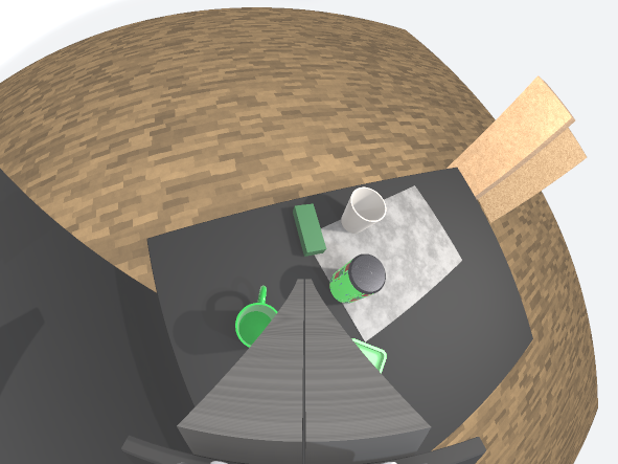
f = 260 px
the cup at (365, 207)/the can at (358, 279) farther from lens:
The cup.
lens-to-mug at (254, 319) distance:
45.5 cm.
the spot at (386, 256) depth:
58.5 cm.
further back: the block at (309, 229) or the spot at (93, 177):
The spot at (93, 177).
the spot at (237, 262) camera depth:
49.6 cm.
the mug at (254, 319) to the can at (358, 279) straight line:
20.7 cm.
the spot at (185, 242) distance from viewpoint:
48.3 cm.
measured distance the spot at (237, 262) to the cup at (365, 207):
30.9 cm.
